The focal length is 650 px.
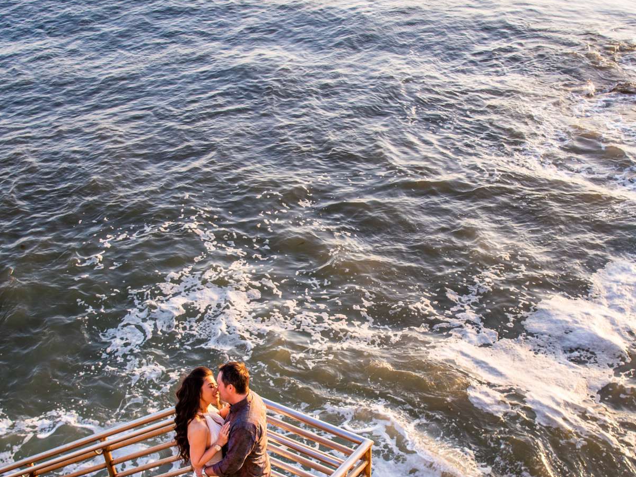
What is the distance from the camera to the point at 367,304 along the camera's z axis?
13092 mm

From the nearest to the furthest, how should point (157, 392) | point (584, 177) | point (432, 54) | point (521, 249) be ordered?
1. point (157, 392)
2. point (521, 249)
3. point (584, 177)
4. point (432, 54)

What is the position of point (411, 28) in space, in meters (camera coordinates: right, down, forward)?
(4.01, -8.70, 28.16)

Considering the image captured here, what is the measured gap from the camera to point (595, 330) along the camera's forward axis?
38.8ft

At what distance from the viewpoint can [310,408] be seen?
35.1 ft

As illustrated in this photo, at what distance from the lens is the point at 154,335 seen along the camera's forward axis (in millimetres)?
12630

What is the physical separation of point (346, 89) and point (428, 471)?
52.5 ft

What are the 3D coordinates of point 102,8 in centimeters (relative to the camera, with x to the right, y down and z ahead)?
(-938, -995, 3067)

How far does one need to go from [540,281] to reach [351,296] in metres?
3.98

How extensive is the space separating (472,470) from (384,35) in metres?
21.6

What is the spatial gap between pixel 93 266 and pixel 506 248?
9151 mm

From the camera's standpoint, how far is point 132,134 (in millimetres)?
20217

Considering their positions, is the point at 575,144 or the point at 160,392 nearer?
the point at 160,392

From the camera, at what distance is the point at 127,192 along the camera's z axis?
56.8 ft

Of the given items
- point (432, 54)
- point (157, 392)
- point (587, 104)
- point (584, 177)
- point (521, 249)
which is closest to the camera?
point (157, 392)

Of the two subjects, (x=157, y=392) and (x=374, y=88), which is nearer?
(x=157, y=392)

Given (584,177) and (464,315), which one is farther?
(584,177)

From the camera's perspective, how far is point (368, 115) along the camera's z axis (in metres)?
21.1

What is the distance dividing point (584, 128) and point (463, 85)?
483cm

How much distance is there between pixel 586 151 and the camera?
1833cm

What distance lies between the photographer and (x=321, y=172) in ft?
59.0

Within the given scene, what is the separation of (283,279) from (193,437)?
8583 millimetres

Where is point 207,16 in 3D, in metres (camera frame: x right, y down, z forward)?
(-4.66, -9.43, 29.72)
